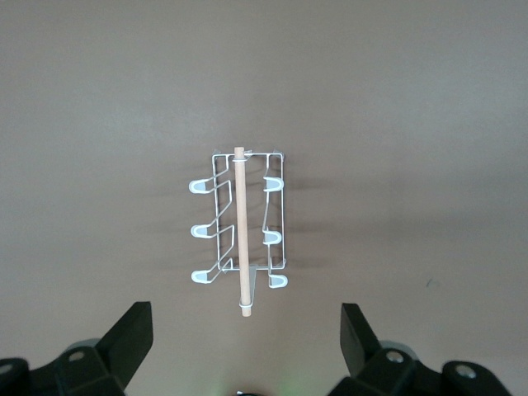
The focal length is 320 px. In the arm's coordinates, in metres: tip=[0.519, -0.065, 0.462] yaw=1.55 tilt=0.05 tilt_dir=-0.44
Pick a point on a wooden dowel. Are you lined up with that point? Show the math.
Wooden dowel: pixel (239, 150)
Going straight down, the gripper lands at: (266, 202)
Error right in the picture ≈ -0.030 m
Error up in the picture ≈ 0.096 m
Picture right, in the arm's axes = (cos(yaw), sin(yaw)) = (cos(1.55), sin(1.55)) = (0.021, 1.000)
Picture up, in the arm's axes = (-sin(yaw), cos(yaw)) = (-1.000, 0.021)
Move = error right · picture right + error up · picture up = -0.030 · (0.021, 1.000) + 0.096 · (-1.000, 0.021) = (-0.097, -0.028) m
New position = tip + move = (0.519, -0.065) + (-0.097, -0.028) = (0.422, -0.093) m
Length of the move = √((-0.097)² + (-0.028)²) = 0.101 m
Lined up (within 0.02 m)? 0.101 ≥ 0.02, so no
